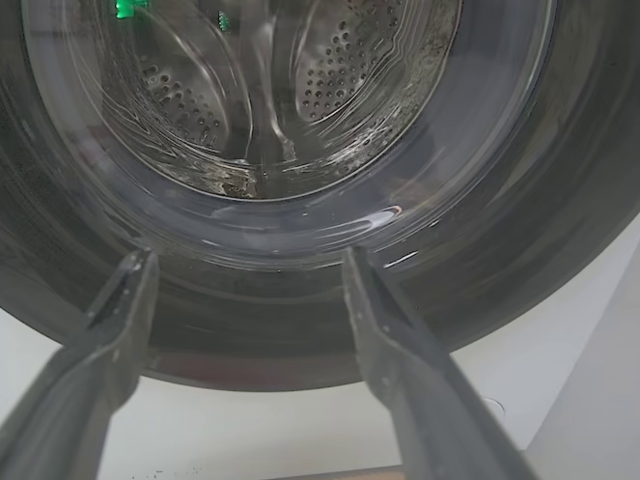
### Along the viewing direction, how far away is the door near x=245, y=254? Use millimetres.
It's roughly 349 mm from the lens.

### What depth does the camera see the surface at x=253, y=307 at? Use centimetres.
Approximately 34.3 cm.

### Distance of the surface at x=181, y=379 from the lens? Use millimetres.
Around 352 mm.

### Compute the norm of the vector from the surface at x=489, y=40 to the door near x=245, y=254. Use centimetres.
About 22.0 cm apart.

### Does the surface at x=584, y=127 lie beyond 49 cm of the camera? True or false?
false

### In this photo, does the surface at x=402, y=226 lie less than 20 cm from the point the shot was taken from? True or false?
false

